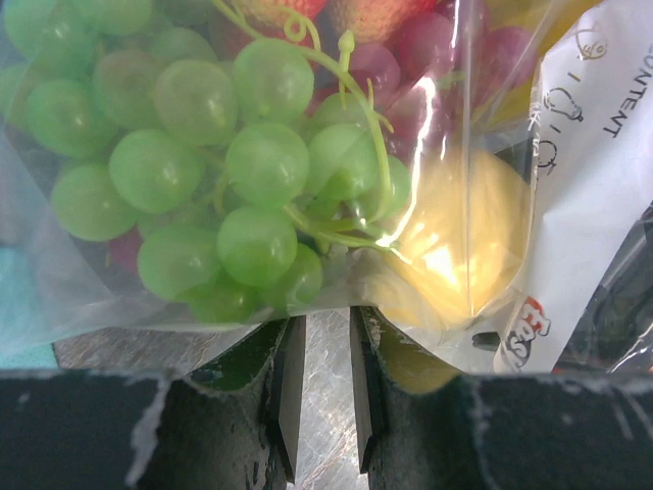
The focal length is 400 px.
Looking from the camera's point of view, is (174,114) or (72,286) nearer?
(174,114)

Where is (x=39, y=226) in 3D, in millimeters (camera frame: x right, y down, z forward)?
(-89, -5, 119)

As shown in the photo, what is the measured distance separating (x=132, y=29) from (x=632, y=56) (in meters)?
0.132

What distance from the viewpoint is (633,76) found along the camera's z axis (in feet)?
0.350

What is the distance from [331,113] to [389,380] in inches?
2.54

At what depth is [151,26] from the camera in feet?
0.323

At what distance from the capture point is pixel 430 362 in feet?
0.264

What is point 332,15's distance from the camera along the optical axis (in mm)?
99

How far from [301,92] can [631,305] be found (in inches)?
4.51

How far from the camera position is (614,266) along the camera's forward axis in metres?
0.114

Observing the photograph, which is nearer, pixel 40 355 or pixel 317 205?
pixel 317 205

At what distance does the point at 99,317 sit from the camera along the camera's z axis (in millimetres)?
131

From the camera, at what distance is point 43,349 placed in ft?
0.420

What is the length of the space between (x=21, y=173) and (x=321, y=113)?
0.291 feet

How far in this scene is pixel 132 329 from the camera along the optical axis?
0.142m

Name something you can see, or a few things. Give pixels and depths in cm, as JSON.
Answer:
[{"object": "yellow fruit", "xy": [459, 245], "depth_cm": 12.8}]

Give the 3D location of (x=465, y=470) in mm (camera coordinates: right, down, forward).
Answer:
(11, 19, 33)

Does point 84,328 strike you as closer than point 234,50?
No
